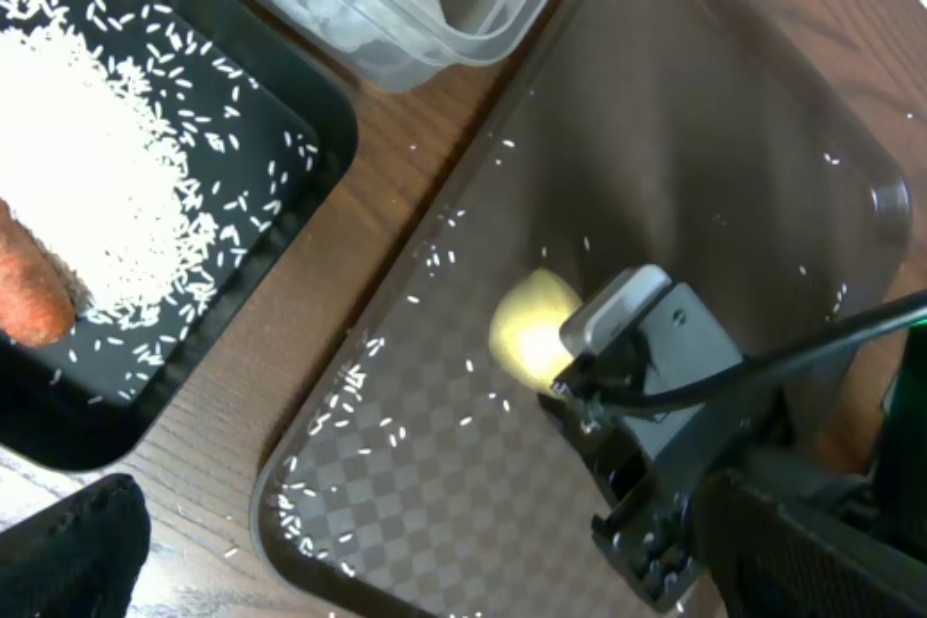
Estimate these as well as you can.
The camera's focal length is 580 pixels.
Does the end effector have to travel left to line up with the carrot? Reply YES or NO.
YES

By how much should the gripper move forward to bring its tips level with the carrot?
about 5.1 inches

